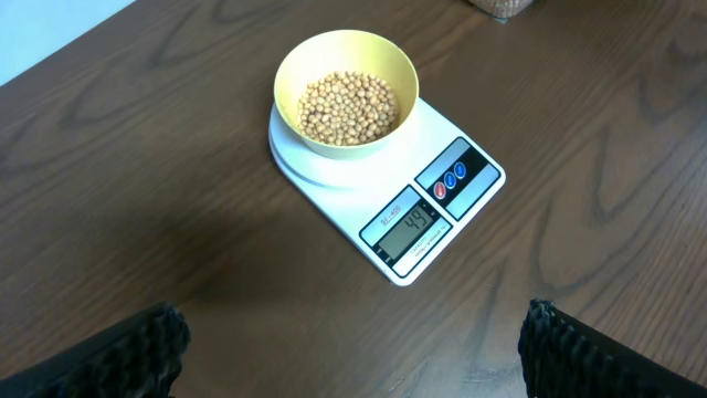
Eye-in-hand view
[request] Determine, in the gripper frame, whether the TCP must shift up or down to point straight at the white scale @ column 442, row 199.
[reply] down
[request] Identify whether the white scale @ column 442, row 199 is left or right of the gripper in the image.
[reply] right
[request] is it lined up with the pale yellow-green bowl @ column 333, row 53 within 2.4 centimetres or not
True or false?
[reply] false
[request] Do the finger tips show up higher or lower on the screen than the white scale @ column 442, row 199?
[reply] lower
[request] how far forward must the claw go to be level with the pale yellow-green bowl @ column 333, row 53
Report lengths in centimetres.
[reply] 28.1 centimetres
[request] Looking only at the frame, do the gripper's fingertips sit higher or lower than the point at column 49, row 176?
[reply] lower
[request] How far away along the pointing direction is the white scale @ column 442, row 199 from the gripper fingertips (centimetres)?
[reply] 22.2 centimetres
